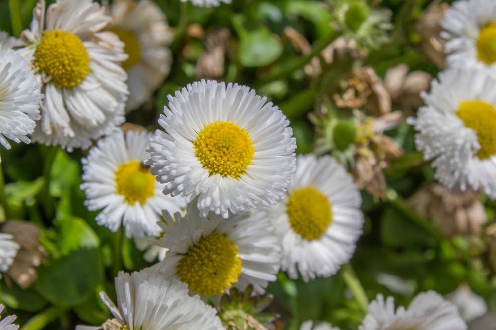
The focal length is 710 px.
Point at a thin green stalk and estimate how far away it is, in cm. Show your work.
Location: (355, 287)
Endpoints: (344, 264), (367, 312)
Span in pixels = √((367 - 344)² + (312 - 264)²) = 53 px
Physical span ≈ 1.1 cm
Distance from the camera = focal length · physical span / span in pixels = 710 · 1.1 / 53 = 14.7 cm
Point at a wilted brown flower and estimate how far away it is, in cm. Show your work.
Location: (451, 209)
Endpoints: (413, 195), (486, 221)
Span in pixels = √((486 - 413)² + (221 - 195)²) = 77 px
Physical span ≈ 1.6 cm
Distance from the camera = focal length · physical span / span in pixels = 710 · 1.6 / 77 = 14.8 cm
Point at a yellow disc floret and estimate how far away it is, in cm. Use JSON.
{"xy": [210, 265], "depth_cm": 10.9}
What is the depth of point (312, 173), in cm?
13.2
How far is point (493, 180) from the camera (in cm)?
12.8
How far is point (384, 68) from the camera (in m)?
0.156
